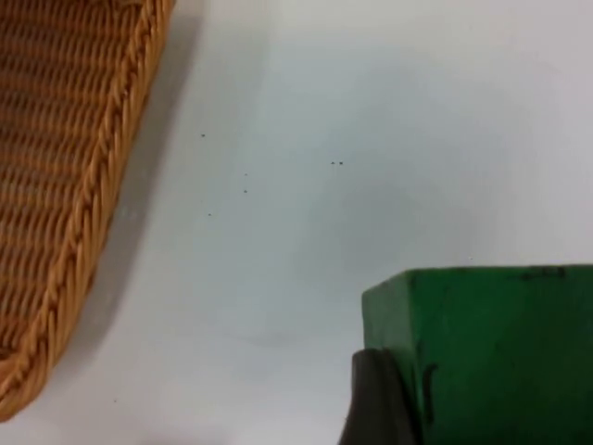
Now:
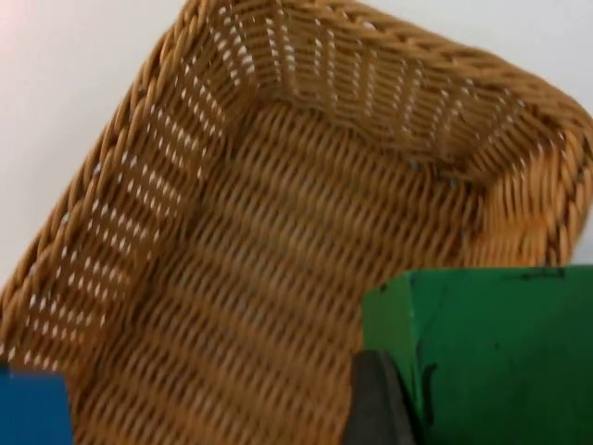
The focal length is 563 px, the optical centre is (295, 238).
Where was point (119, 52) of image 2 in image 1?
out of view
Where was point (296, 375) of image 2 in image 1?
[27, 177]
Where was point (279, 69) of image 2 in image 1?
out of view
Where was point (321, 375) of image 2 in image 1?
[46, 172]
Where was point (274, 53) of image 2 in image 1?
out of view
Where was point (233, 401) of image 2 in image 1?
out of view
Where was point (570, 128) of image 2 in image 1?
out of view
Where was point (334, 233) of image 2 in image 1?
[39, 72]
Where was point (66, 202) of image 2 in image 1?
out of view
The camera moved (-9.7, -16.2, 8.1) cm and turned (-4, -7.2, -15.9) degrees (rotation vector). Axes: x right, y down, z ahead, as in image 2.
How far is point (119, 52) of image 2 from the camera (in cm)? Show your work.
In image 1: out of view, so can't triangulate
Estimated depth: about 33.6 cm
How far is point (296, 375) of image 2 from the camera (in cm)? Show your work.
In image 1: (27, 177)
Lens distortion: small
Without the rotation = (27, 177) rotated by (4, 7.2, 15.9) degrees = (136, 82)
Parallax in y = 82 - 375 = -293 px
Pixels from centre = 82 - 238 = -156 px
Depth = (focal length * move down - pixels from centre * move ahead) / parallax = (563 * (-16.2) - (-156) * 8.1) / (-293) = (-9120.6 - (-1263.6)) / (-293) = -7857 / (-293) = 26.8 cm
